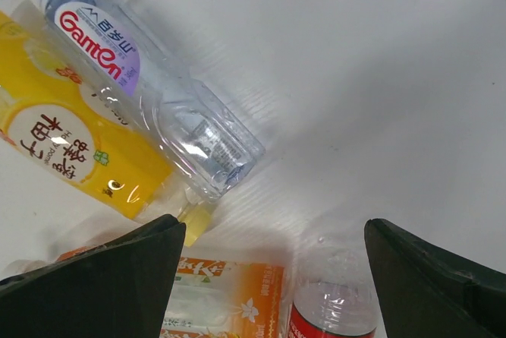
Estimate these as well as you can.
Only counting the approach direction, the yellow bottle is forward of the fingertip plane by 3in.
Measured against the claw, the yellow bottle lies left.
